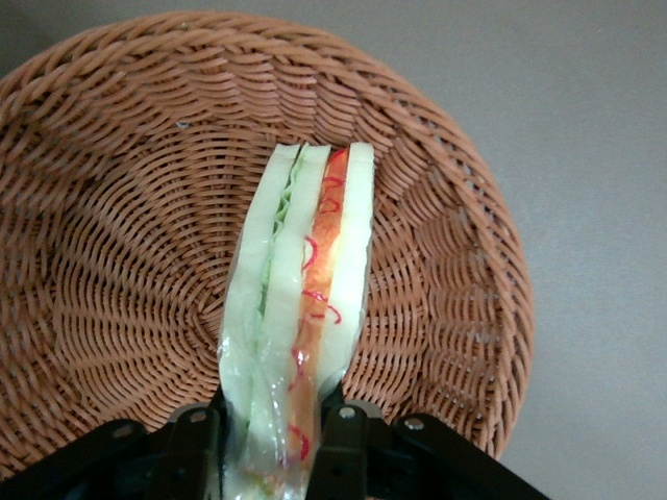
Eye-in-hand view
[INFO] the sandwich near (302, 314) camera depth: 0.139 metres
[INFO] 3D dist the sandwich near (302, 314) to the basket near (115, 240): 0.143 metres
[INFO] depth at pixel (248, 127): 0.219 metres
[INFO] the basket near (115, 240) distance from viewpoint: 0.224 metres
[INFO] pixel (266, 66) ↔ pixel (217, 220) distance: 0.088 metres
